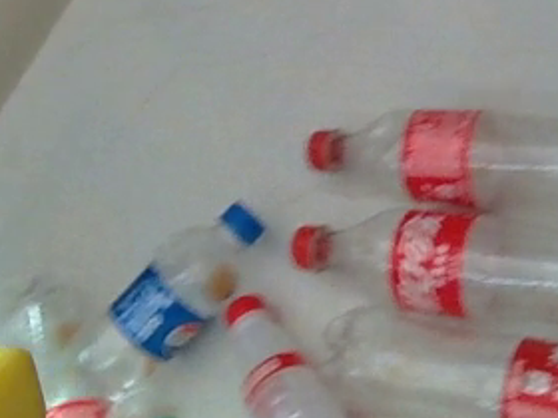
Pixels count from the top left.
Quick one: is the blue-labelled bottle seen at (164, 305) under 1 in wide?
no
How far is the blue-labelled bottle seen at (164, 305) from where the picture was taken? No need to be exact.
approx. 52 cm
